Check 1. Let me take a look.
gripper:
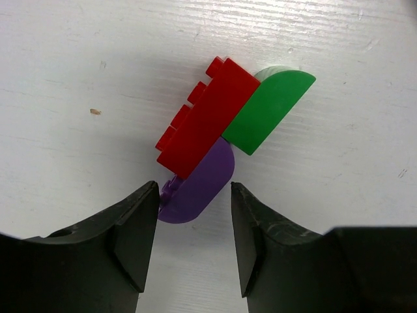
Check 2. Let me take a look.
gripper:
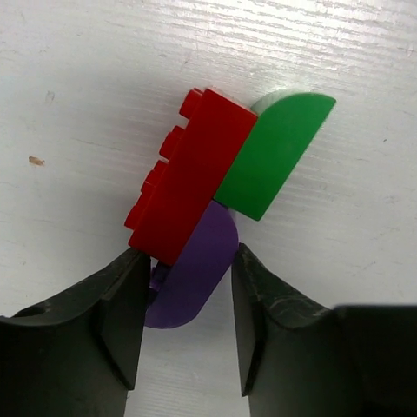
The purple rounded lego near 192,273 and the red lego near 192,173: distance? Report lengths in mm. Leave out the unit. 42
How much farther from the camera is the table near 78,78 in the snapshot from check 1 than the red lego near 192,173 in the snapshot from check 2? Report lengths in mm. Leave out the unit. 30
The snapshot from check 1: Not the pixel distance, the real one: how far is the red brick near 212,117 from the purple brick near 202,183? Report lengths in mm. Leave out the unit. 38
